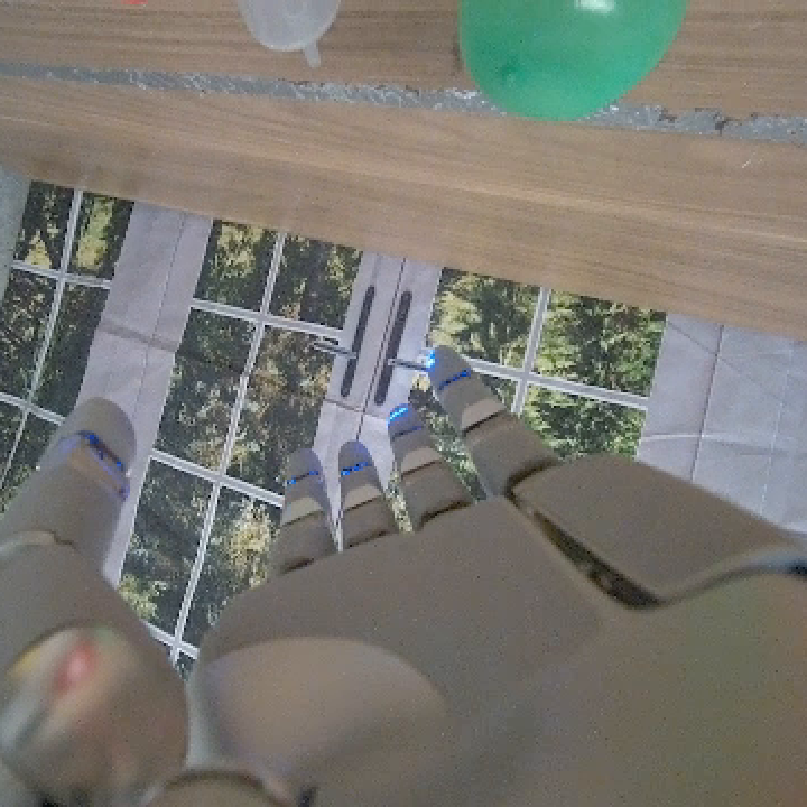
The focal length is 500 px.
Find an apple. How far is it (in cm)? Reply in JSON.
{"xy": [570, 52], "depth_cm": 15.6}
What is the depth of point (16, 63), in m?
0.444
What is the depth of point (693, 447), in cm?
46.3
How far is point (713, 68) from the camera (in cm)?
22.4
